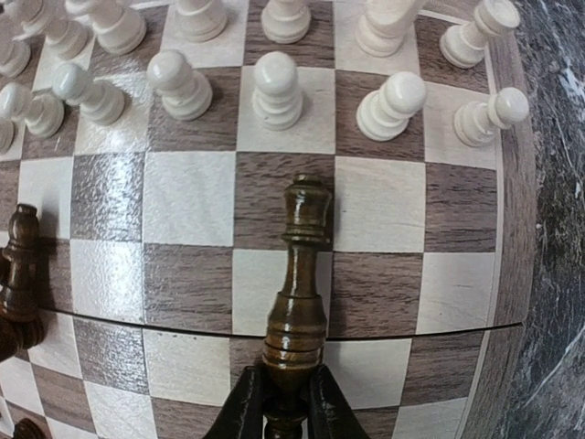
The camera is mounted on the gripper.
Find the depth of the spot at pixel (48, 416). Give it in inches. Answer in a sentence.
The camera is separated from the spot at pixel (48, 416) by 3.8 inches.
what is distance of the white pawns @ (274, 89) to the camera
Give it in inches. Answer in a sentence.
From where the picture was taken, the white pawns @ (274, 89) are about 2.7 inches away.
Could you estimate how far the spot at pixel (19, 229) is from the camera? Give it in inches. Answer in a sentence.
Along the camera's viewing axis, the spot at pixel (19, 229) is 3.2 inches out.
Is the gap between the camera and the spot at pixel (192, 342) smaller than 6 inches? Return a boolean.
True
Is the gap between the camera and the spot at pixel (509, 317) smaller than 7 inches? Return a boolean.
True
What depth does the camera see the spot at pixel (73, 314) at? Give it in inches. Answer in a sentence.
Looking through the camera, the spot at pixel (73, 314) is about 3.8 inches away.
